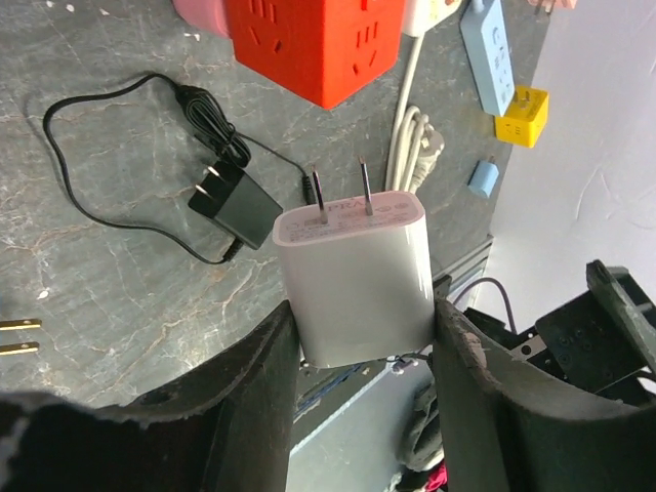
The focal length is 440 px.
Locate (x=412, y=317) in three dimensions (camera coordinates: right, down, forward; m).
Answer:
(0.024, 0.020, 0.126)

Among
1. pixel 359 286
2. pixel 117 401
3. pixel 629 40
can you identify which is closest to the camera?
pixel 359 286

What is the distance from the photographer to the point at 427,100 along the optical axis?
0.46m

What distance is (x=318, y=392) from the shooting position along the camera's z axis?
49.9cm

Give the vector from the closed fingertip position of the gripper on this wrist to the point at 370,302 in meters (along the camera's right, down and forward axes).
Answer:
(-0.001, -0.003, -0.026)

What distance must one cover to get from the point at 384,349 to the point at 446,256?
578 mm

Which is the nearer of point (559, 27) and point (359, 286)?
point (359, 286)

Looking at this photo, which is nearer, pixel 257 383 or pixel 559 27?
pixel 257 383

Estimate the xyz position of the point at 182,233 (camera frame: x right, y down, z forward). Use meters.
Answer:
(-0.088, -0.008, 0.281)

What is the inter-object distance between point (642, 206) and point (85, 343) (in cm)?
78.5

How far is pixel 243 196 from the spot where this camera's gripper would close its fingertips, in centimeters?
14.7

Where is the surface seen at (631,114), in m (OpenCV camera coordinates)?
(0.483, -0.210, 0.656)

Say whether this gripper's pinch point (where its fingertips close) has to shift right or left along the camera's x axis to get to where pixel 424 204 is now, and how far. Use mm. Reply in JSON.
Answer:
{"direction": "right", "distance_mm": 109}

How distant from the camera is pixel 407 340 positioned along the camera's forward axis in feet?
0.42

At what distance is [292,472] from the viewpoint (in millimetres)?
520

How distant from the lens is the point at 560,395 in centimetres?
6.5

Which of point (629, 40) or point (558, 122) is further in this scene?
point (558, 122)

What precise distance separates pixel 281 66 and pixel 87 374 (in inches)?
8.04

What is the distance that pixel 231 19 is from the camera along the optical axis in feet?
0.68

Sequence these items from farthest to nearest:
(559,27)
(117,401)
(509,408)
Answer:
(559,27) > (117,401) > (509,408)

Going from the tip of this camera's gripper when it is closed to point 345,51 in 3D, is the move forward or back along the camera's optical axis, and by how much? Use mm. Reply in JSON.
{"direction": "forward", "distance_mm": 43}

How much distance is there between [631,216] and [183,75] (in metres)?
0.74

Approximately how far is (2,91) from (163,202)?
90mm

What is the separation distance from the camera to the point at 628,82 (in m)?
0.65

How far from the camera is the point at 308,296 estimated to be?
0.397ft

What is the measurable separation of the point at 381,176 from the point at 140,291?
9.95 inches

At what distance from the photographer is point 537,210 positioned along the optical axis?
2.583ft
